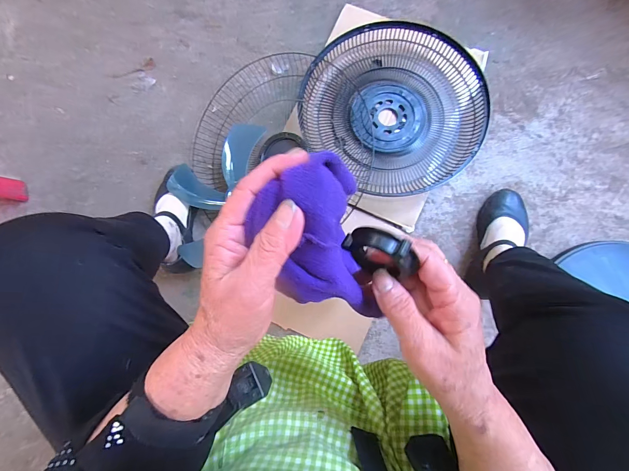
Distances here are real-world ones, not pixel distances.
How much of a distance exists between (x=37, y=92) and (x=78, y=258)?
0.813 metres

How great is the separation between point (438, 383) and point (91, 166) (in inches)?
33.96

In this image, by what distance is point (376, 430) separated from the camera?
0.329 m

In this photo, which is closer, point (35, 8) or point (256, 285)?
point (256, 285)

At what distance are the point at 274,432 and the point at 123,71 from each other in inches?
35.02

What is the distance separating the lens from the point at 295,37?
2.457ft

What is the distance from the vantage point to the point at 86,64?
30.23 inches

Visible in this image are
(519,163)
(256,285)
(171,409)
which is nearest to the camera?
(256,285)

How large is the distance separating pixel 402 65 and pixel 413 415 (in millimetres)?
731

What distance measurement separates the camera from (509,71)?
2.360ft

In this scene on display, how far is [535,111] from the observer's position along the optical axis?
69.9 cm

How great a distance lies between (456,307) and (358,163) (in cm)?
54.5

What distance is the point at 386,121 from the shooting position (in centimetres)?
69.6

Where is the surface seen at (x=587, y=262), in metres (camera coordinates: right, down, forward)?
(0.556, 0.054, 0.608)

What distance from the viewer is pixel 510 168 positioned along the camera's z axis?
27.18 inches

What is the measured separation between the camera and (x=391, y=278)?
212mm

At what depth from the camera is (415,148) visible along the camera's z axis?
2.245 ft

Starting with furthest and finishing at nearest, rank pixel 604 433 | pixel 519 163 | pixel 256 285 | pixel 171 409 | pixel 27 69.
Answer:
pixel 27 69, pixel 519 163, pixel 604 433, pixel 171 409, pixel 256 285

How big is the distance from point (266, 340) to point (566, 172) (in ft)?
2.450

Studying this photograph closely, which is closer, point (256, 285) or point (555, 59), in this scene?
point (256, 285)

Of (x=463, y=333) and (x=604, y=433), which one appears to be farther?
(x=604, y=433)

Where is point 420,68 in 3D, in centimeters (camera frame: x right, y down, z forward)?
(25.5, -40.1, 71.5)

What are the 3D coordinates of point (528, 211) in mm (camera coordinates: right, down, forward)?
(479, -53, 666)
